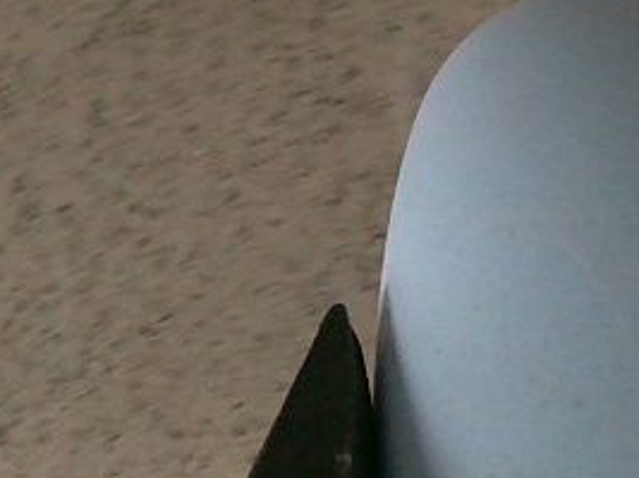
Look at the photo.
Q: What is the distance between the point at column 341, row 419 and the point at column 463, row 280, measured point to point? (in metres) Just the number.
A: 0.016
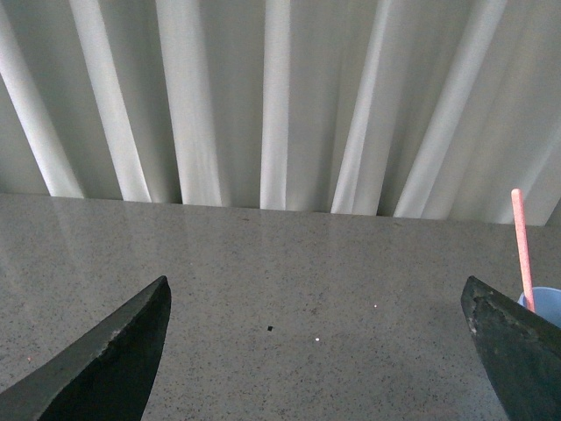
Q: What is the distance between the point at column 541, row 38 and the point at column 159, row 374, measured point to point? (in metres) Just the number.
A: 0.657
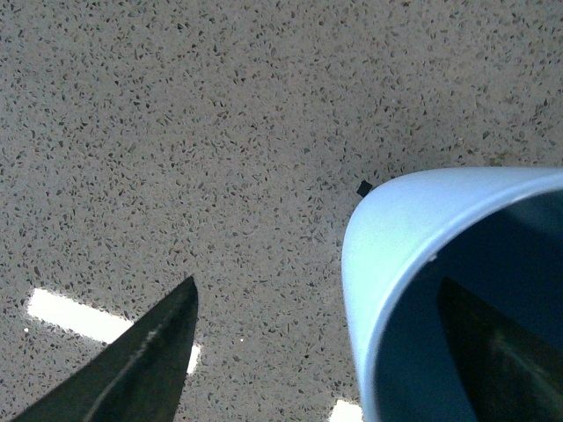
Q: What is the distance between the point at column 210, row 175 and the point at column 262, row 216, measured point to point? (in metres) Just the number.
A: 0.033
